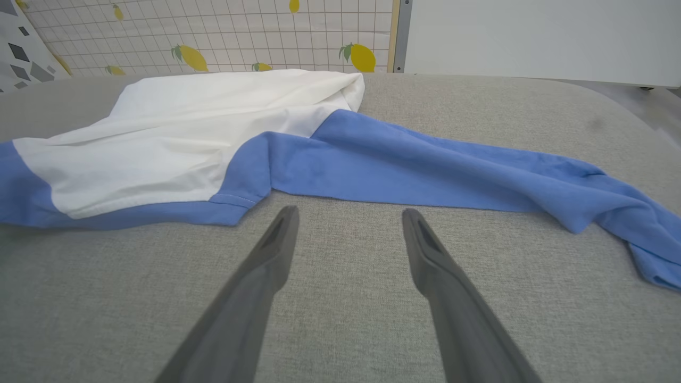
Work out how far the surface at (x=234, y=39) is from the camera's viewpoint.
Around 844 millimeters.
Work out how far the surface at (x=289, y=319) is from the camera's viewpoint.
Around 165 millimeters.
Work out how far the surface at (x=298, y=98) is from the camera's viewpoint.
Around 278 millimeters.
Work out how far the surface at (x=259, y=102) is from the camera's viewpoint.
Around 302 millimeters.
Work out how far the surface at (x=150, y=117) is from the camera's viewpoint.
Around 293 millimeters.
